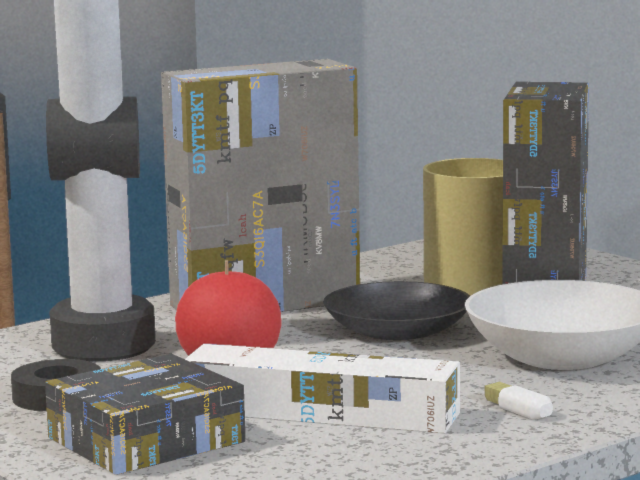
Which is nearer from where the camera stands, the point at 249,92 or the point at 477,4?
the point at 249,92

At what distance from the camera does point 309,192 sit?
1.568m

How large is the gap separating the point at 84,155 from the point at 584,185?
1.355 feet

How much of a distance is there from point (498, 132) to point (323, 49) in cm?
49.8

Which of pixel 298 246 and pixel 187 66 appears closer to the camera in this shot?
pixel 298 246

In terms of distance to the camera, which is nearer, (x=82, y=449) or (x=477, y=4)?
(x=82, y=449)

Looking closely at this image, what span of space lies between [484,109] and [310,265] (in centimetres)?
319.4

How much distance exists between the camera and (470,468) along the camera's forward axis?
3.981 feet

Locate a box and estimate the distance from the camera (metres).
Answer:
[263,177], 1.549 metres

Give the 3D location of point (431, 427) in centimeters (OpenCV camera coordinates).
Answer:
(7.6, 12.7, 128.0)

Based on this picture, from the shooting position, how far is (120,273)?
146.1cm

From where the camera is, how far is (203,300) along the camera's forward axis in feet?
4.567

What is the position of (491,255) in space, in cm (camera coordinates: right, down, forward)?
(14.5, 1.3, 160.2)

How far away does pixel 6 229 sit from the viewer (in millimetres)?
2832

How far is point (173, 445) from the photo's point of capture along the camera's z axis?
123.5 centimetres

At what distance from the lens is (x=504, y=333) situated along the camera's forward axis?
1386 mm

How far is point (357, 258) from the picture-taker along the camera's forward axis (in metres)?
1.599

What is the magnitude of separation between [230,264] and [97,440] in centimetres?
35.3

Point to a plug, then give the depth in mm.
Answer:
(519, 400), 1306 mm
